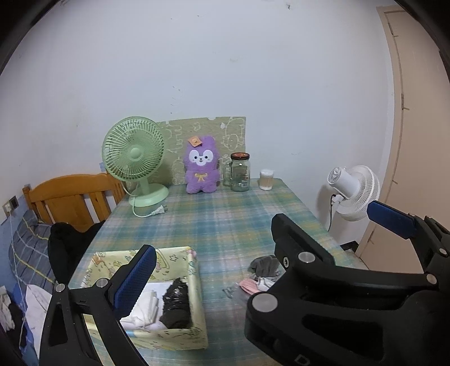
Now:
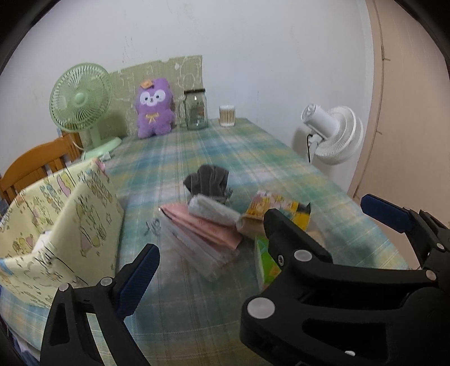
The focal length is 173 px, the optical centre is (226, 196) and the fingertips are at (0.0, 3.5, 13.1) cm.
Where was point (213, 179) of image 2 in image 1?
[271, 266]
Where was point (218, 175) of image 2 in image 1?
[274, 264]
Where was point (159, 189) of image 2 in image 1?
[224, 260]
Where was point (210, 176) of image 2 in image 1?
[270, 264]
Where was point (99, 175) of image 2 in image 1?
[194, 262]
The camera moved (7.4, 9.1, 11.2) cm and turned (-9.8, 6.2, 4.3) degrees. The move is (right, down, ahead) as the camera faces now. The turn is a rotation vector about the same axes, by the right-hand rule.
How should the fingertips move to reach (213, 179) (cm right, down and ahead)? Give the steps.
Same point in image 1: (271, 266)
Lens distortion: too large to triangulate
Estimated depth ≈ 20.5 cm
Right of the camera = (x − centre x) × depth / focal length = (213 − 226) × 20.5 / 173 = -1.5 cm
Down from the camera = (y − centre y) × depth / focal length = (179 − 196) × 20.5 / 173 = -2.0 cm
From the fingertips = (right, down, depth) − fingertips = (-1.5, -2.0, 20.5) − (0.0, 3.5, 13.1) = (-1.5, -5.5, 7.4) cm
Between the fingers? no
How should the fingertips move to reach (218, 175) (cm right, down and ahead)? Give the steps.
Same point in image 1: (274, 264)
Lens distortion: too large to triangulate
Estimated depth ≈ 20.7 cm
Right of the camera = (x − centre x) × depth / focal length = (218 − 226) × 20.7 / 173 = -1.0 cm
Down from the camera = (y − centre y) × depth / focal length = (175 − 196) × 20.7 / 173 = -2.5 cm
From the fingertips = (right, down, depth) − fingertips = (-1.0, -2.5, 20.7) − (0.0, 3.5, 13.1) = (-1.0, -6.0, 7.6) cm
Between the fingers? no
